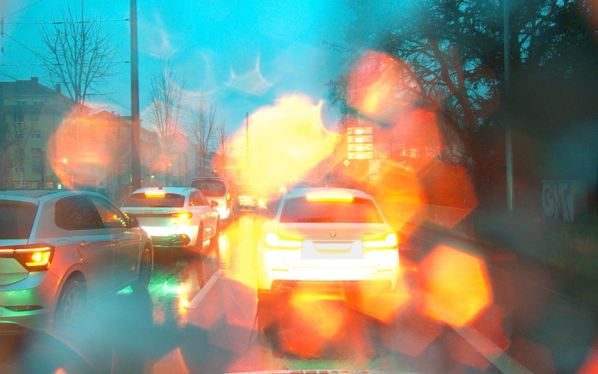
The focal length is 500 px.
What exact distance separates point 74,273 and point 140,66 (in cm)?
1591

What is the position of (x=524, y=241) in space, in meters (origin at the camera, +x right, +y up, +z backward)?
(4.49, -1.11, -10.26)

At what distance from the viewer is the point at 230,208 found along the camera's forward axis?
18.5 meters

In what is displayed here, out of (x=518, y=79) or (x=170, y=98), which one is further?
(x=170, y=98)

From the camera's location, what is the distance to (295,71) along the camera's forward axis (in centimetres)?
573

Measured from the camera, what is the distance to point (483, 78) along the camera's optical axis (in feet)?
48.8

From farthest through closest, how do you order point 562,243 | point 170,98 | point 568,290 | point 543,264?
point 170,98 > point 543,264 > point 562,243 > point 568,290

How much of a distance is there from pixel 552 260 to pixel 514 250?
1.49 metres

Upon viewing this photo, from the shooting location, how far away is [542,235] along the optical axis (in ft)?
31.3

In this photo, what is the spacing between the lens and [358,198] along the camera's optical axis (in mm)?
5952

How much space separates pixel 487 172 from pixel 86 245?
1391cm

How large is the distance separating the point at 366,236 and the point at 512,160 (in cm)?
778

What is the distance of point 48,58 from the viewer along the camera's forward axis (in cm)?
1392

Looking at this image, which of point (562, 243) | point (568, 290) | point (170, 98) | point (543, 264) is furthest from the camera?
point (170, 98)

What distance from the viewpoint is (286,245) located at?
5.86 metres

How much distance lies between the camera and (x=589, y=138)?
9164 millimetres

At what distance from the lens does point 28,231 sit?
4411 mm

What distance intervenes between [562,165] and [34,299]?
12705 millimetres

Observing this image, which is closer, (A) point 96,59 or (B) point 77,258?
(B) point 77,258

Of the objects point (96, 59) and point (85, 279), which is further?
point (96, 59)

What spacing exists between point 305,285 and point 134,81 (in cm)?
1528

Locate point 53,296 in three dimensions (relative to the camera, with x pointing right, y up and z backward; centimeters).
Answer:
(-219, -94, -439)

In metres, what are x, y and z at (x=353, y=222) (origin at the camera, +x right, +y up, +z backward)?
(0.58, -0.43, -5.92)
